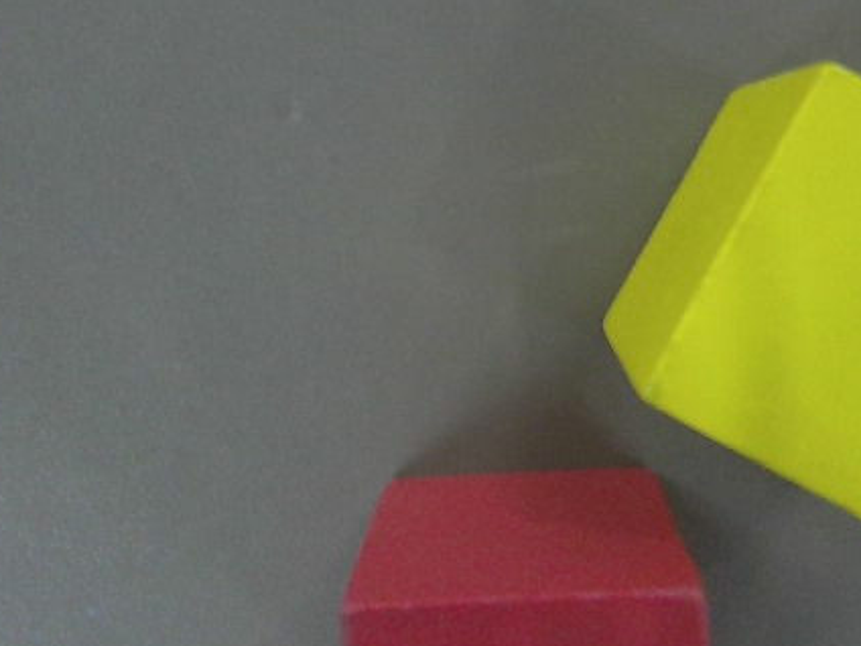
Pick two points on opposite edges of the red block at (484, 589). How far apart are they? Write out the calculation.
Physical size ≈ 4.8 cm
Opposite edges: (350, 589), (701, 589)
Apparent size = 701 - 350 = 351 px
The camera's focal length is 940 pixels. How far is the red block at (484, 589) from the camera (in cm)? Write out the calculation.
Distance from the camera = focal length * physical size / apparent size = 940 * 4.8 / 351 = 12.9 cm
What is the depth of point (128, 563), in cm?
17.9
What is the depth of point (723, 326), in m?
0.12
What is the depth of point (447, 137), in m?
0.17
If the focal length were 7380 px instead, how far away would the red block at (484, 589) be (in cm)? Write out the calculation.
Distance from the camera = focal length * physical size / apparent size = 7380 * 4.8 / 351 = 100.9 cm
